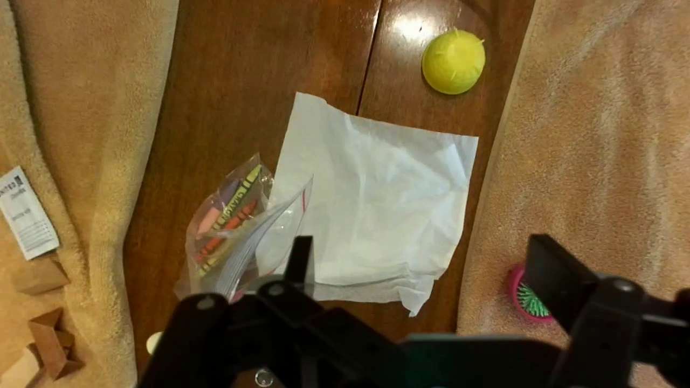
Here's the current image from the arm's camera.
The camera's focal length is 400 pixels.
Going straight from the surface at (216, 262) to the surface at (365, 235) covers 14.9 centimetres.
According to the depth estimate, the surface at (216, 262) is 38.8 centimetres from the camera.
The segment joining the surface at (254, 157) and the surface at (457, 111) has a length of 20.5 centimetres.
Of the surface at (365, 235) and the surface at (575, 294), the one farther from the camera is the surface at (365, 235).
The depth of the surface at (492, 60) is 38.4 centimetres.
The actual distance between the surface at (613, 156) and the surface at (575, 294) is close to 33.3 centimetres.
